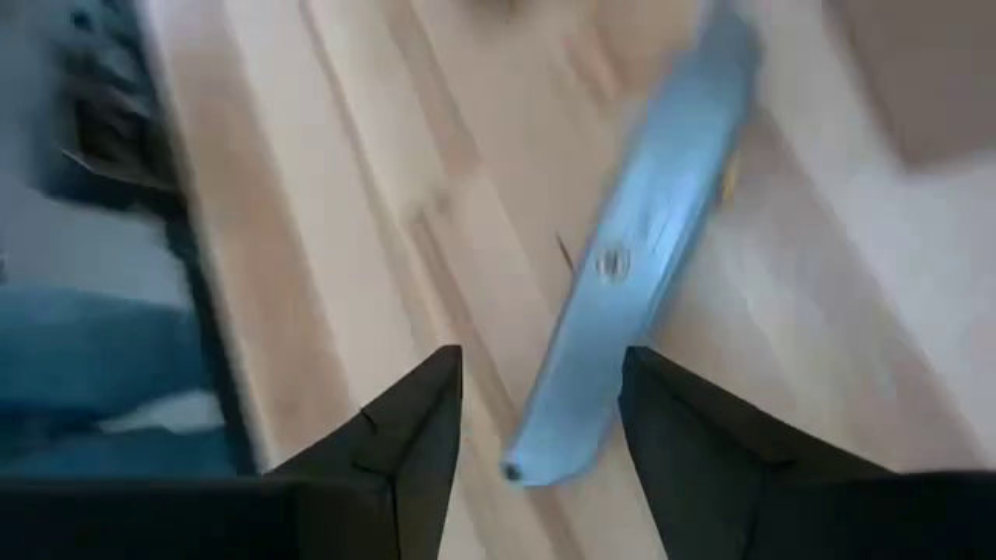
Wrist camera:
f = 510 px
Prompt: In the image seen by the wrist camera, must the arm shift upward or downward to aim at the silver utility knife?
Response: In the camera picture, the vertical way to aim at the silver utility knife is up.

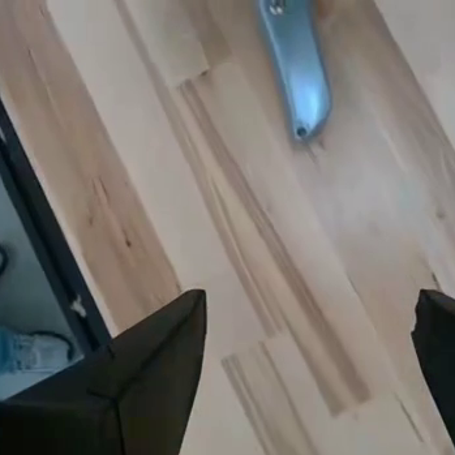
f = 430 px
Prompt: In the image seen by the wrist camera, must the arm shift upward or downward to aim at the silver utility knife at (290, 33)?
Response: In the camera picture, the vertical way to aim at the silver utility knife is up.

